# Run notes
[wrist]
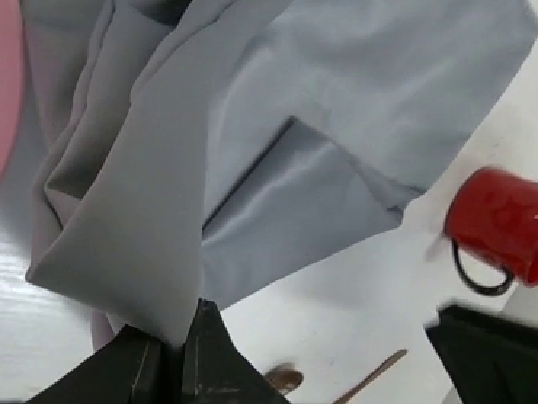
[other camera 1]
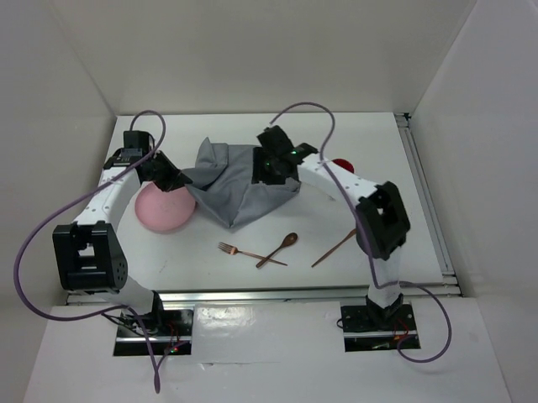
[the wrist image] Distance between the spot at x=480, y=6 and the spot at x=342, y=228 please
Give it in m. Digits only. 0.183
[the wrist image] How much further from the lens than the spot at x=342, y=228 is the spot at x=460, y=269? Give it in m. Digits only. 0.165
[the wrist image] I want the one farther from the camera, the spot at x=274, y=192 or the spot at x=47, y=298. spot at x=274, y=192
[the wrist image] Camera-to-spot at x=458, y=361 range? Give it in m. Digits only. 0.294
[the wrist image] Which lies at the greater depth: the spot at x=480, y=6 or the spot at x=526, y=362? spot at x=480, y=6
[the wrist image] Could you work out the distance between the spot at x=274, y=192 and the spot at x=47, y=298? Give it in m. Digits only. 0.145
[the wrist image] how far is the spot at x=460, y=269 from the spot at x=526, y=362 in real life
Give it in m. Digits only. 0.316
